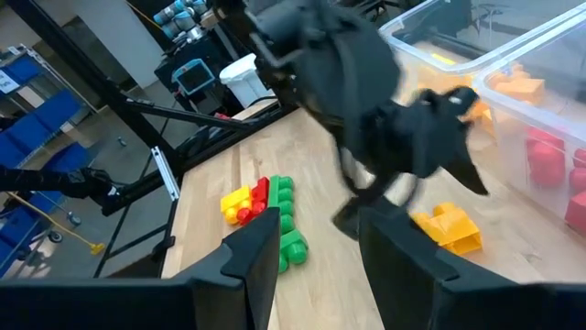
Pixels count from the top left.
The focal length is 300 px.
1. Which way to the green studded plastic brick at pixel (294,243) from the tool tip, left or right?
left
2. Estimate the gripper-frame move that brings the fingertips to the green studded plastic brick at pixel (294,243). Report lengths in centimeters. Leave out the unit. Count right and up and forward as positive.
-1.1, -19.9, 26.7
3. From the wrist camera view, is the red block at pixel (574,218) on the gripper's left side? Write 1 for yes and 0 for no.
0
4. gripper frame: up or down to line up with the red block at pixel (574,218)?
down
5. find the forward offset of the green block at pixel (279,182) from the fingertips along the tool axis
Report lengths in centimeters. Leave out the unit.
40.3
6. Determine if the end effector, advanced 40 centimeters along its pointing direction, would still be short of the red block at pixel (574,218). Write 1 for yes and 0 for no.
0
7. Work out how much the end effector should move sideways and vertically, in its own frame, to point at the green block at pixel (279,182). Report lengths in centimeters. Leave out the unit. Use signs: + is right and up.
-3.8, -16.3
